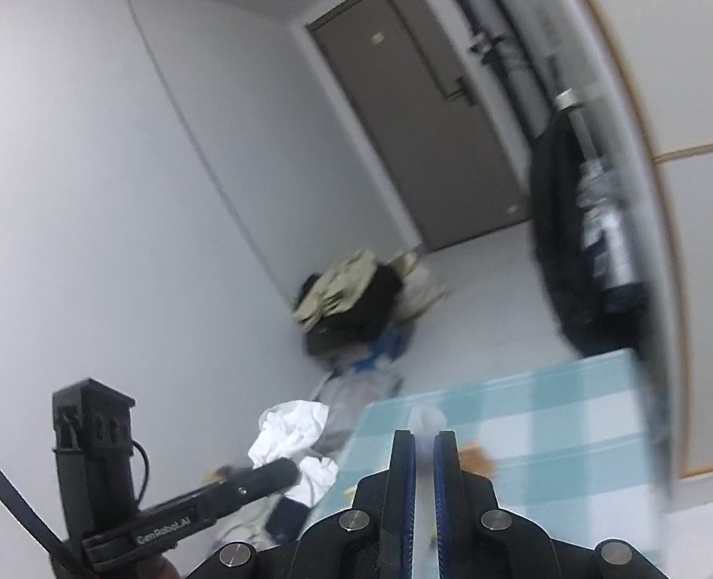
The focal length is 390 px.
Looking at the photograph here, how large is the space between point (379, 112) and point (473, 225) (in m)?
1.038

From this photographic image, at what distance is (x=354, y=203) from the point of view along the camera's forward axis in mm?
2381

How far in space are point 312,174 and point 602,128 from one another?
6.000ft

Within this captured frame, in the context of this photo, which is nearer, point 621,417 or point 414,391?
point 621,417

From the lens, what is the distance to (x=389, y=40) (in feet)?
7.208

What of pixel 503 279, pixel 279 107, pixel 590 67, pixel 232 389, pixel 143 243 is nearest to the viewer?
pixel 590 67

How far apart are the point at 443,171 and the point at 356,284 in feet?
4.538

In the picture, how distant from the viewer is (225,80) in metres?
1.671

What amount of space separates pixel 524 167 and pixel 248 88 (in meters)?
1.728

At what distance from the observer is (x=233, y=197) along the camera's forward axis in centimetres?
156.2

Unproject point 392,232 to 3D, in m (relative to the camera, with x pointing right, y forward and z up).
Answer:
(0.239, 2.669, 0.396)

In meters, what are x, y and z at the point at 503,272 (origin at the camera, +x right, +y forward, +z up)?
(0.735, 1.862, 0.095)

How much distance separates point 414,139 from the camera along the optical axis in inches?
97.67

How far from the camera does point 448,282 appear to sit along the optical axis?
6.909ft

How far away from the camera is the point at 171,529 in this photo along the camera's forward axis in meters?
0.154

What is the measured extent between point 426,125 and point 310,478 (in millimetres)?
2530

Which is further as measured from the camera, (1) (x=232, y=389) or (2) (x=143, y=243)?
(1) (x=232, y=389)

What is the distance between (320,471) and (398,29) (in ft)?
8.723

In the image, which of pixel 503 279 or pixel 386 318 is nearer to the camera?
pixel 386 318

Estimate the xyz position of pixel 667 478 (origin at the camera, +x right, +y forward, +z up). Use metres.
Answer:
(0.557, 0.471, -0.334)

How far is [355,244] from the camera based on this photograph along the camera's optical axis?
2.244 meters

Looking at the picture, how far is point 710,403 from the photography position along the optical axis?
1.184 ft

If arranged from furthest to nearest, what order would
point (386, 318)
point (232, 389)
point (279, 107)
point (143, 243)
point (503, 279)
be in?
point (279, 107) > point (503, 279) > point (386, 318) > point (232, 389) > point (143, 243)
